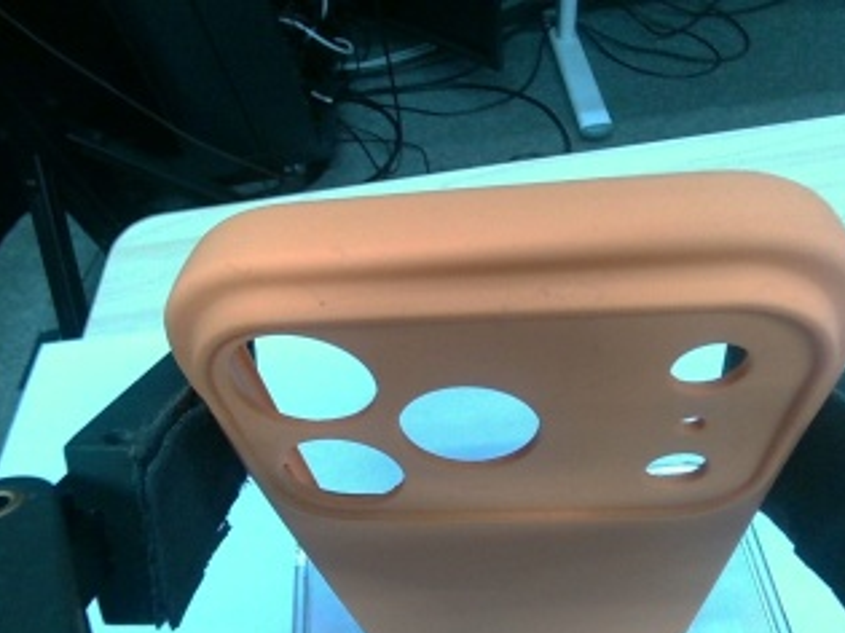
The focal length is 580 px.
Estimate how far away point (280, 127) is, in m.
1.204
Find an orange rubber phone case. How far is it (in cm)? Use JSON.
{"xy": [535, 291], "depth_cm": 5.5}
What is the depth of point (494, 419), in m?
0.222
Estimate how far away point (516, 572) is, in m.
0.092
